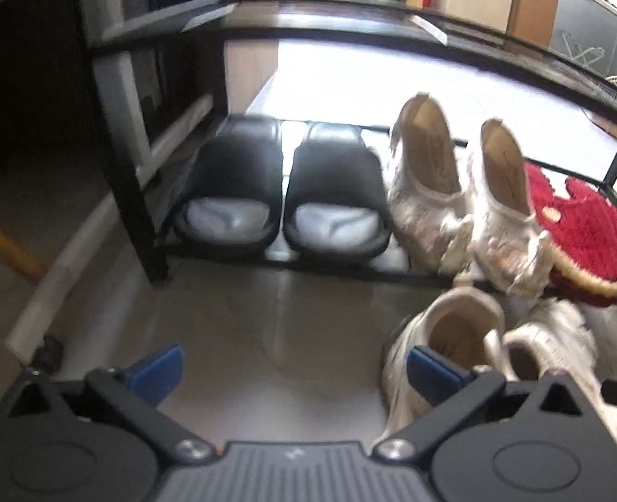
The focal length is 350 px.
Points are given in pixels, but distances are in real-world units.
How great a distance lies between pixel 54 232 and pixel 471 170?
577mm

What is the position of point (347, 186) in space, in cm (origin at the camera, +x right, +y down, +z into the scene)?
(3.9, -6.4, 34.3)

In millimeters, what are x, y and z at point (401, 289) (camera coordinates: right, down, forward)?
(103, 41, 370)

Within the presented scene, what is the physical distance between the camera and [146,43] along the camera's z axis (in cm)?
17.8

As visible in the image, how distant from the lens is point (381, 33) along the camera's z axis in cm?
16.9

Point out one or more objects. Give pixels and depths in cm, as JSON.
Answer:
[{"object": "white sneaker", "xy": [454, 335], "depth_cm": 25.5}]

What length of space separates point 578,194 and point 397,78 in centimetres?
69.9

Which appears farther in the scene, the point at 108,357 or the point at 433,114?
the point at 433,114

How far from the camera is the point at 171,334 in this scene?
31.9 cm

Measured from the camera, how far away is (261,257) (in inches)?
12.67

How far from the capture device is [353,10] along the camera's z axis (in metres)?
0.383

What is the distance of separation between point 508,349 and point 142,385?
252 mm

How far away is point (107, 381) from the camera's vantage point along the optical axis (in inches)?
3.07

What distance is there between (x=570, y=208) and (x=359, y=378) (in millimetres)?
350

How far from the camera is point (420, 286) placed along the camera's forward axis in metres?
0.318

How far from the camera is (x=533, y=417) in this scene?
0.062m

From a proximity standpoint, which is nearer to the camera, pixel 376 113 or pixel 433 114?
pixel 433 114

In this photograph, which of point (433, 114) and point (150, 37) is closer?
point (150, 37)
